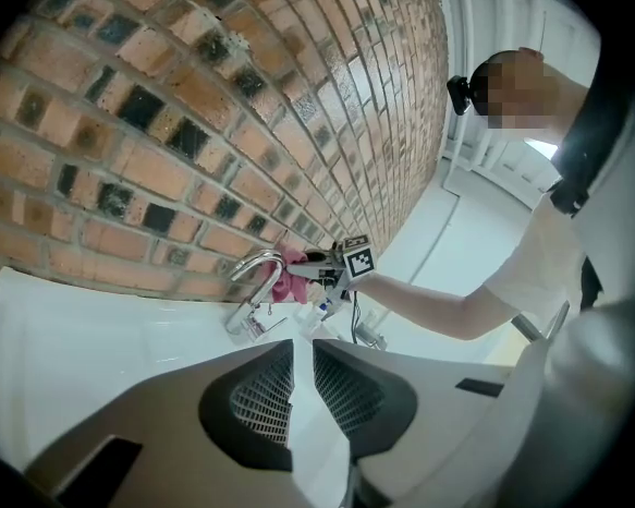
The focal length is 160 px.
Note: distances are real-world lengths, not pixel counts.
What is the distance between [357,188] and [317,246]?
251 mm

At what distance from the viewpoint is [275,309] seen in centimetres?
58.9

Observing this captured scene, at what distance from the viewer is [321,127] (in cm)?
29.8

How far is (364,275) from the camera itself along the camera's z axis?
0.34 meters

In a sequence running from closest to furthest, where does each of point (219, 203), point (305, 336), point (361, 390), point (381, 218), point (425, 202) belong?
point (361, 390) → point (219, 203) → point (305, 336) → point (381, 218) → point (425, 202)

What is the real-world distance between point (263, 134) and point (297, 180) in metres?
0.13

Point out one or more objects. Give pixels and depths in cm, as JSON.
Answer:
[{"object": "faucet", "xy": [269, 283], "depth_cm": 36.5}]

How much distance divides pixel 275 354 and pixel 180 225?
26.0 cm

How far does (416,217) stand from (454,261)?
0.56 m

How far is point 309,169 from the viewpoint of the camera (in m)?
0.35

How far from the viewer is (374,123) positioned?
1.316ft

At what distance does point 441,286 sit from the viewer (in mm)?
1316

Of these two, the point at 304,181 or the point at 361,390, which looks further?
the point at 304,181

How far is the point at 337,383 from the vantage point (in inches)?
3.14

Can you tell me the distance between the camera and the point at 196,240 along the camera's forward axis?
251 mm

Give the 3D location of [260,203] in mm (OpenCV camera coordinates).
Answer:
(-114, -103, 311)

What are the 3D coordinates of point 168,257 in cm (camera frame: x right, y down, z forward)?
(-26.2, 0.6, 22.3)

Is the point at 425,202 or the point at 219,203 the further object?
the point at 425,202
